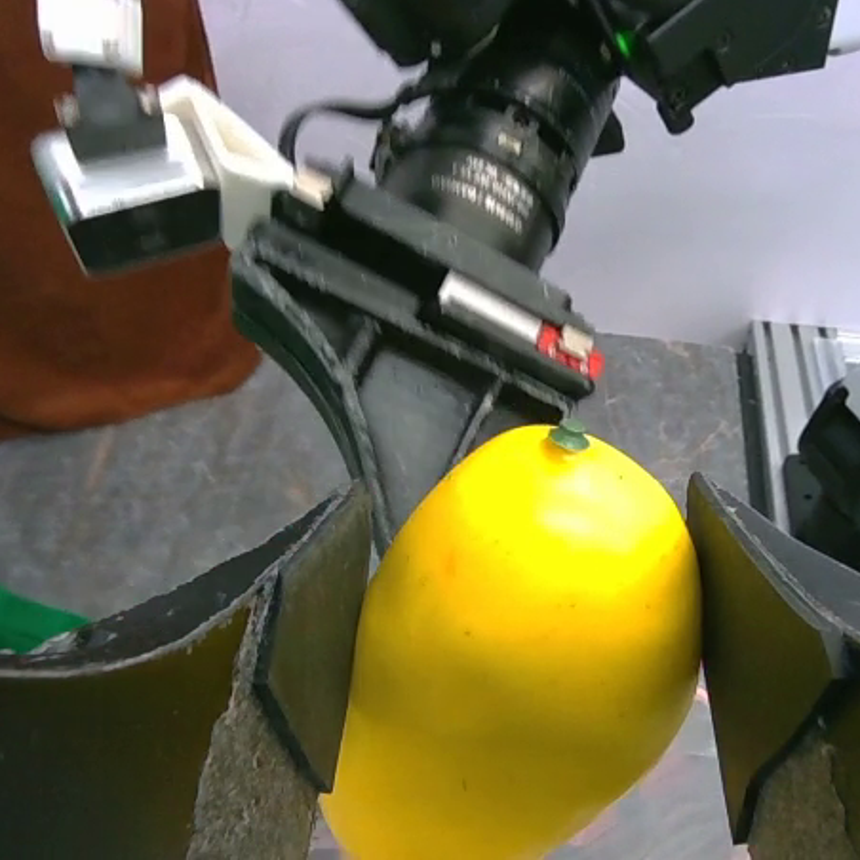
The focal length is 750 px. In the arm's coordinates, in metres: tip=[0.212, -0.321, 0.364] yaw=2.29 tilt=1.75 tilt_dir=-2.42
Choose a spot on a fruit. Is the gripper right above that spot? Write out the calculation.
Fruit: pixel (529, 687)
Spot straight below the gripper: (531, 499)
Gap right in the picture ≈ 0.000 m
Gap up in the picture ≈ -0.043 m
Picture right, in the arm's axes = (cos(yaw), sin(yaw)) = (cos(2.29), sin(2.29)) = (-0.659, 0.752)
Picture up, in the arm's axes = (-sin(yaw), cos(yaw)) = (-0.752, -0.659)
Move = gap right × picture right + gap up × picture up = 0.000 × (-0.659, 0.752) + (-0.043) × (-0.752, -0.659) = (0.032, 0.028) m
Goal = tip + move = (0.212, -0.321) + (0.032, 0.028) = (0.244, -0.293) m
Distance to move = √(0.032² + 0.028²) = 0.043 m
Lined up (within 0.02 m)? 0.043 ≥ 0.02, so no
